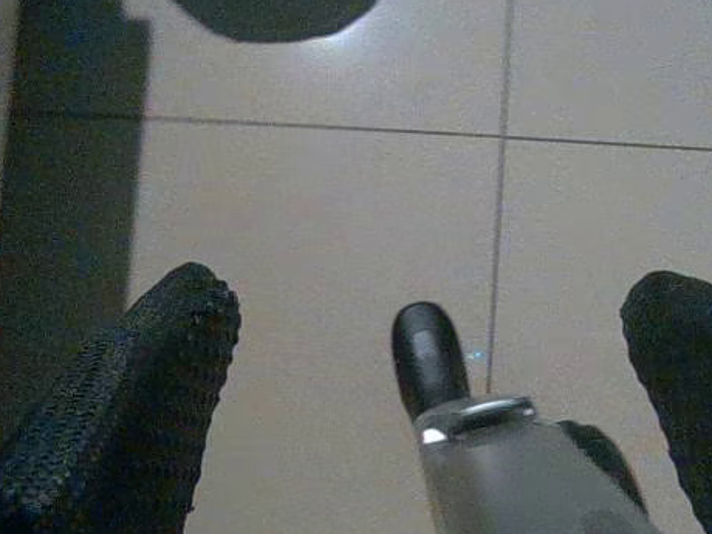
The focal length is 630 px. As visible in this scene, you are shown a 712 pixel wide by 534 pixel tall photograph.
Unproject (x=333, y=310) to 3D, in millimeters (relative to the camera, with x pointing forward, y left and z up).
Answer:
(644, 23, -45)

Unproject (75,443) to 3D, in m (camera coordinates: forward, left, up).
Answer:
(0.064, 0.028, -0.018)

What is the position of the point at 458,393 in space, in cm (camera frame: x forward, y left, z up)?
(60.3, -9.9, -12.3)

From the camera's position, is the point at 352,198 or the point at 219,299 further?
the point at 352,198

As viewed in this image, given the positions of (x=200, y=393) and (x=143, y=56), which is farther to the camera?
(x=143, y=56)

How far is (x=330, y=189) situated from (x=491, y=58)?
0.705 ft

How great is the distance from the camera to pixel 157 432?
7.4 centimetres

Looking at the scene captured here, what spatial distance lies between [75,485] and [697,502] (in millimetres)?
78

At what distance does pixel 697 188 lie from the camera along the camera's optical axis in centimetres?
61.6

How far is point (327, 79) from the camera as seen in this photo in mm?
651

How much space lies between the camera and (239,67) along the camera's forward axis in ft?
2.162

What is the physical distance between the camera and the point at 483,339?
628mm

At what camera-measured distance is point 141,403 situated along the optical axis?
72 mm

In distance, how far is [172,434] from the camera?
0.078 meters

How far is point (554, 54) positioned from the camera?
2.065 ft

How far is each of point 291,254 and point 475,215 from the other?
193mm

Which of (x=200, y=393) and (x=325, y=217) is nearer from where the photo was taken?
(x=200, y=393)

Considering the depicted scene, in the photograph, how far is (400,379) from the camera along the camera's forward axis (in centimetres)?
62.7

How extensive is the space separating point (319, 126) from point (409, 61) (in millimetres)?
116

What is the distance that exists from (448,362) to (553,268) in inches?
5.62
